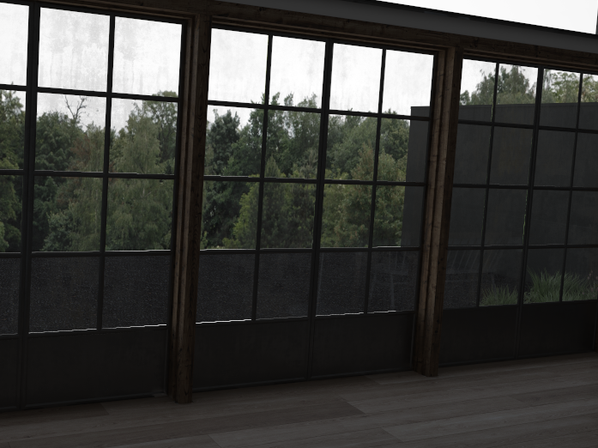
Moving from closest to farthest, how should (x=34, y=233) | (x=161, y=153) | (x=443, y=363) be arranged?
(x=34, y=233) < (x=161, y=153) < (x=443, y=363)

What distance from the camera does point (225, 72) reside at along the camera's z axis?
4314mm

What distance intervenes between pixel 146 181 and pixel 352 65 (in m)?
1.51

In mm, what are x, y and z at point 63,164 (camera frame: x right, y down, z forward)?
(-1248, -315, 3919)

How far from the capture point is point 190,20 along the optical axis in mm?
4109

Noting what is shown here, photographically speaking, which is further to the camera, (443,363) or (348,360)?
(443,363)

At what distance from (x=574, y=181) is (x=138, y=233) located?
339 cm

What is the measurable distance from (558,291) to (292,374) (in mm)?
2309

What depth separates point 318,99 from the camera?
4.64m

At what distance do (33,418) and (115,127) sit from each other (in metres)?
1.59

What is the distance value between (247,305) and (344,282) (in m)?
0.69

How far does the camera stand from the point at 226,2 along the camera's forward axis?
4.11 meters

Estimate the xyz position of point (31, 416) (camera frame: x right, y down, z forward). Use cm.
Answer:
(-140, 101, 391)

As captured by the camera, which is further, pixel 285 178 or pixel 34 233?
pixel 285 178

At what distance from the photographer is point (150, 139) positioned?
4.14 metres

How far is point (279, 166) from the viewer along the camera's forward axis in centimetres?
457

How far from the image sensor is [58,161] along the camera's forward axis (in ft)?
12.8

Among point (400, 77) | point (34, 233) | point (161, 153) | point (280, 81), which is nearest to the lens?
point (34, 233)

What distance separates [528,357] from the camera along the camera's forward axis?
5.81 metres

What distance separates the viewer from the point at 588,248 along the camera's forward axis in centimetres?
599

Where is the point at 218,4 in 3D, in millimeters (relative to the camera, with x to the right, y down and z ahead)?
(-443, -1197, 4082)

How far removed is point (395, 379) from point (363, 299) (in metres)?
0.56

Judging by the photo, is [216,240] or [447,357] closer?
[216,240]
